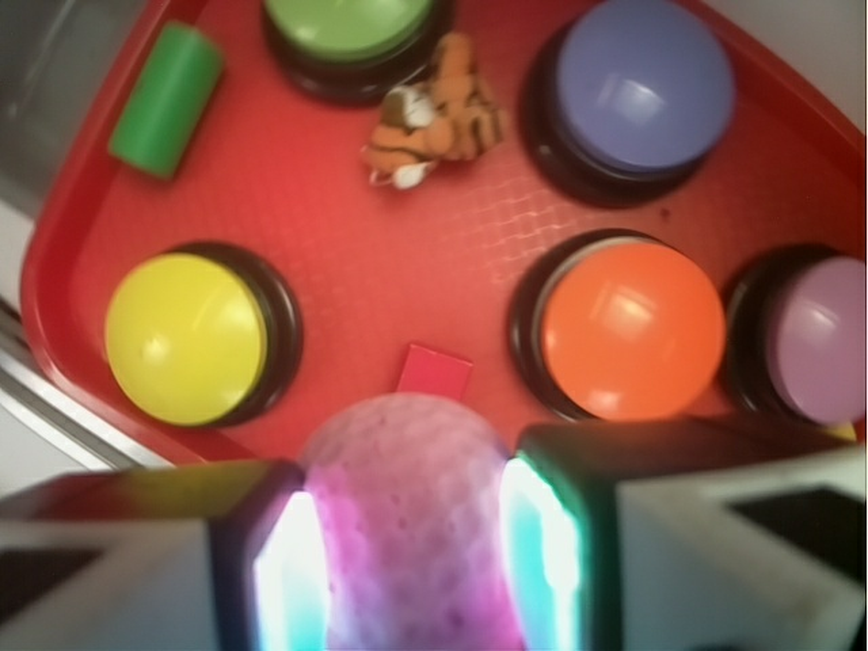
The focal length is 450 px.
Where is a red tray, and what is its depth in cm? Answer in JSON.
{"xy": [387, 267], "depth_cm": 20.0}
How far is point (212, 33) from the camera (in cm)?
19.5
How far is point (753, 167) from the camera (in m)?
0.19
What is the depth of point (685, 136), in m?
0.16
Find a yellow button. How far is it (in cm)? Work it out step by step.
Position in the image: (185, 326)
Endpoints: (186, 254), (186, 425)
Apparent span = 425 − 254 = 171 px
Real span ≈ 7.0 cm
Distance from the camera = focal length × real span ÷ apparent span = 450 × 7.0 ÷ 171 = 18.4 cm
